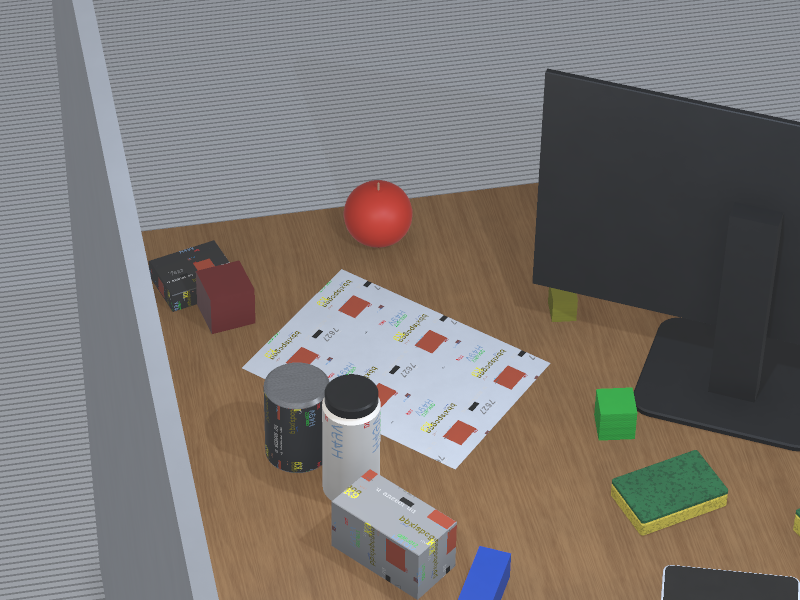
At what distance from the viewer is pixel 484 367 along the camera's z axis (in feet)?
10.992

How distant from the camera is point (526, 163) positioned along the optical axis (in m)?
4.580

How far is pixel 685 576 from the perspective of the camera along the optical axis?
3101mm

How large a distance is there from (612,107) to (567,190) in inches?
5.45

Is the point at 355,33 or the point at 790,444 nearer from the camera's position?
the point at 790,444

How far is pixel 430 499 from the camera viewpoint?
3192mm

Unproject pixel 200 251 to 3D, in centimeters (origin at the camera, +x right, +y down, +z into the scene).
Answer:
(-24.2, -5.9, 345.4)

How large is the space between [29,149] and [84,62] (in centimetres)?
179.8

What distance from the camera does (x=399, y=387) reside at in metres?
3.323

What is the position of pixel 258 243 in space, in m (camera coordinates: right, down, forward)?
(-0.174, -0.070, 3.508)

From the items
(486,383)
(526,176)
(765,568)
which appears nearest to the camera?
(765,568)

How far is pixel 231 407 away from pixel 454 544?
35.6cm

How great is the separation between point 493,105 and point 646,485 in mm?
1606

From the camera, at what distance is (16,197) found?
177.16 inches

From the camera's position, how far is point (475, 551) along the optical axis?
123.41 inches

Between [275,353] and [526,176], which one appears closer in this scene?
[275,353]

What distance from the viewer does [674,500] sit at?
10.367 ft
